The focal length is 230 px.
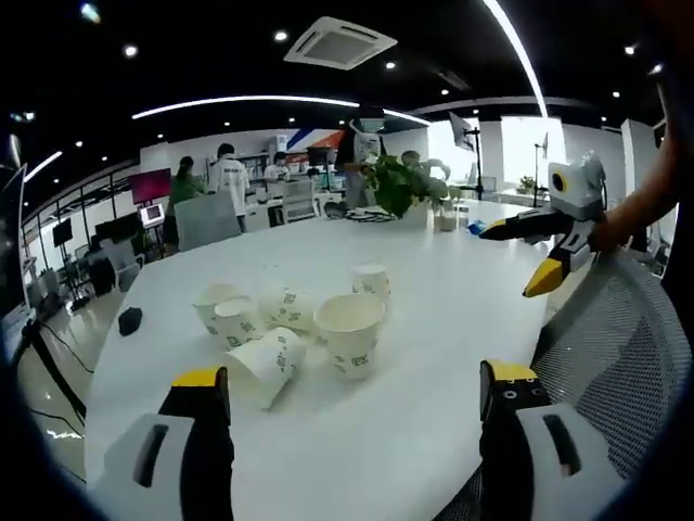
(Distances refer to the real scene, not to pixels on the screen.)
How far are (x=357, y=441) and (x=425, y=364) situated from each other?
13.0 centimetres

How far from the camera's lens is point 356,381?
0.241 metres

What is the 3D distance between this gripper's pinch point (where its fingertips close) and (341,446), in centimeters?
12.8

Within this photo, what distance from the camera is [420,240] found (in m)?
0.749

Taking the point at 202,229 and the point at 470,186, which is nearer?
the point at 202,229

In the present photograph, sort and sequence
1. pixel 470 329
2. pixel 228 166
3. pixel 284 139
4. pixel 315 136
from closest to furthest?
1. pixel 470 329
2. pixel 228 166
3. pixel 284 139
4. pixel 315 136

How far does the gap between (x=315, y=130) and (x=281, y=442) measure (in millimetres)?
6903

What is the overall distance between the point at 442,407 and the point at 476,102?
231.25 inches

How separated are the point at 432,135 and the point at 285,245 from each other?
608.5 centimetres

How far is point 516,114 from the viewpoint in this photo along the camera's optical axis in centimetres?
357.9

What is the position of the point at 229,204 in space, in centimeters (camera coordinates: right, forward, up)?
(-88.8, 145.2, 39.9)

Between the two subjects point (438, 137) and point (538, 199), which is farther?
point (438, 137)

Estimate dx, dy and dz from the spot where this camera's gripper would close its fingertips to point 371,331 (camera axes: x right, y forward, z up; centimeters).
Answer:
(2.1, 9.1, -1.9)

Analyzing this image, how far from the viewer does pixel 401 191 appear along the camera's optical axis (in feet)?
2.695

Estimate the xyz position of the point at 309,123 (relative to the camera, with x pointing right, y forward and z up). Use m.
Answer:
(-1.167, 5.358, 3.699)

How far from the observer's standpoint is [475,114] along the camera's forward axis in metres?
4.340

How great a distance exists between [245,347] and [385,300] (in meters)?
0.207

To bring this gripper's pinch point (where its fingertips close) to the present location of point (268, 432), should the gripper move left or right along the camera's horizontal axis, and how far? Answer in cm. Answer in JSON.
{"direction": "left", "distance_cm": 8.3}

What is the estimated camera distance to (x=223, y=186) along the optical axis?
1.992 metres

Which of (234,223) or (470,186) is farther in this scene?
(470,186)

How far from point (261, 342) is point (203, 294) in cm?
14.5

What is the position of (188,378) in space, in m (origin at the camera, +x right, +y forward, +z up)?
(-0.073, 0.073, -0.053)

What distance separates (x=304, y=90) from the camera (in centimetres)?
345.0

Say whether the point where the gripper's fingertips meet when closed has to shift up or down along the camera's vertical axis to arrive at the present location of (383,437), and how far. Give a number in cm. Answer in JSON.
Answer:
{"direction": "down", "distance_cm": 11.7}

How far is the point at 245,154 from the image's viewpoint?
4.602 metres

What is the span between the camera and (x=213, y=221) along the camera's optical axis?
138.2 cm

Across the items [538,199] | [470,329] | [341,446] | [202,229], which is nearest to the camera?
[341,446]
